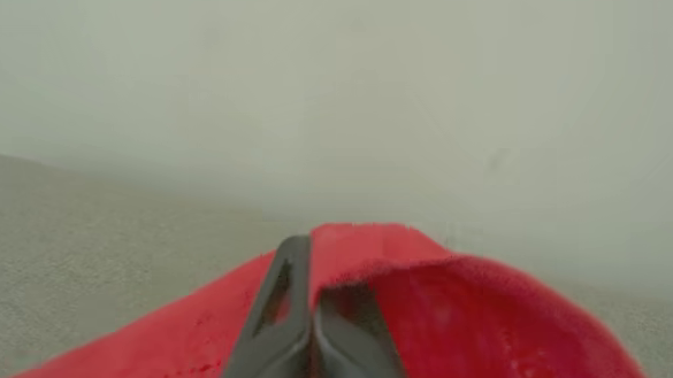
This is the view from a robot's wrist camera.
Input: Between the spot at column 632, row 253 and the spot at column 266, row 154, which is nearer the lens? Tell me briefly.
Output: Should be the spot at column 632, row 253.
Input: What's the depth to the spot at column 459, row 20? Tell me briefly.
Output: About 448 mm.
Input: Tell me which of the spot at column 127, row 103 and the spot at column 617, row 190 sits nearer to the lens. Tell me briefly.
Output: It's the spot at column 617, row 190.
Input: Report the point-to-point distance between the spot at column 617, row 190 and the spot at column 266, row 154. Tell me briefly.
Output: Approximately 324 mm.
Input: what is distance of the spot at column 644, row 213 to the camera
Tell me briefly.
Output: Depth: 452 mm.
